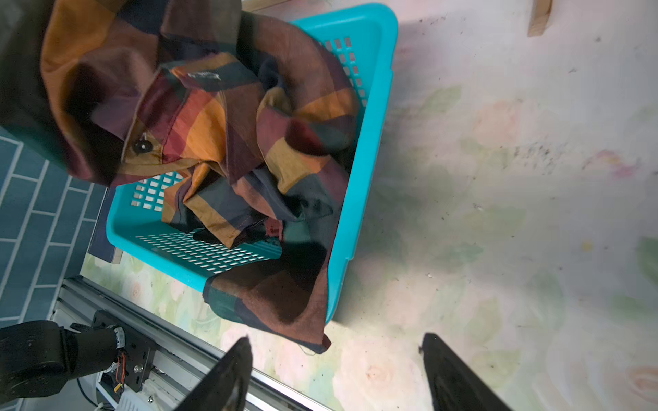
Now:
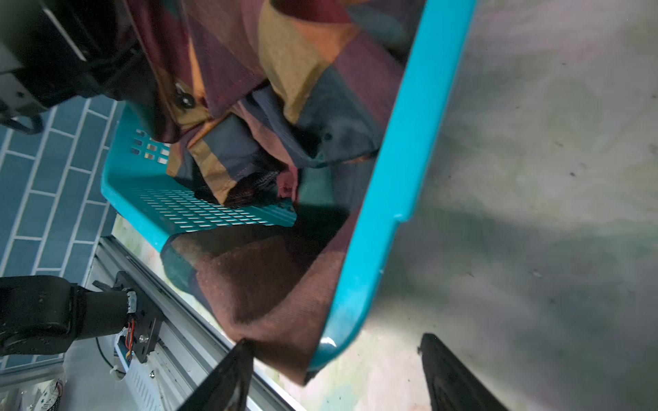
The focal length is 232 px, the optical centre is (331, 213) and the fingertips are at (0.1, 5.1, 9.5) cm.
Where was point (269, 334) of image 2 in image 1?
[302, 324]
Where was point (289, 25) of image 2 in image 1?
[295, 154]
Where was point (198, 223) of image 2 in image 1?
[216, 264]
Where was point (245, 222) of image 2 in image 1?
[248, 259]
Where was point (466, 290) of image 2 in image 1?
[395, 289]
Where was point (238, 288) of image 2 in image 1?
[275, 303]
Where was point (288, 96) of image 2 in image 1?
[284, 181]
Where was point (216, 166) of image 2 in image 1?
[217, 218]
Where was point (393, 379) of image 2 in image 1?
[356, 353]
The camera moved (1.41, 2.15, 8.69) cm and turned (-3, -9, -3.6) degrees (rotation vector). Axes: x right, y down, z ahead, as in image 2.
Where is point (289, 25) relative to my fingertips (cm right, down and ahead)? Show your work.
Match in image 1: (295, 154)
Lens distortion: small
Corrected for the turn = (295, 154) rotated by (3, 9, 3.6) degrees = (336, 141)
Disparity in y = 141 - 25 = 116 px
Pixels from centre = 141 - 213 = -72 px
Depth = (focal length * move down - pixels from centre * move ahead) / disparity = (232 * 2.15 - (-72) * 8.69) / 116 = (498.8 - (-625.68)) / 116 = 1124.48 / 116 = 9.7 cm
Right of the camera: about -1.8 cm
Down from the camera: about -7.3 cm
Offset = (right, down, depth) - fingertips = (-1.8, -7.3, 9.7) - (0.1, 5.1, 9.5) = (-1.9, -12.4, 0.2) cm
Would the fingertips close on that exact spot? no
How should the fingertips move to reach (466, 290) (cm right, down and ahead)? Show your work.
Match in image 1: (395, 289)
Lens distortion: small
Corrected for the turn = (395, 289) rotated by (3, 9, 3.6) degrees = (430, 285)
Disparity in x = 430 - 466 = -36 px
Pixels from centre = 430 - 331 = 99 px
Depth = (focal length * move right - pixels from centre * move ahead) / disparity = (232 * 1.41 - 99 * 8.69) / (-36) = (327.12 - 860.31) / (-36) = -533.19 / (-36) = 14.8 cm
Right of the camera: about 8.6 cm
Down from the camera: about 4.6 cm
Offset = (right, down, depth) - fingertips = (8.6, 4.6, 14.8) - (0.1, 5.1, 9.5) = (8.5, -0.5, 5.3) cm
Would the fingertips close on that exact spot? no
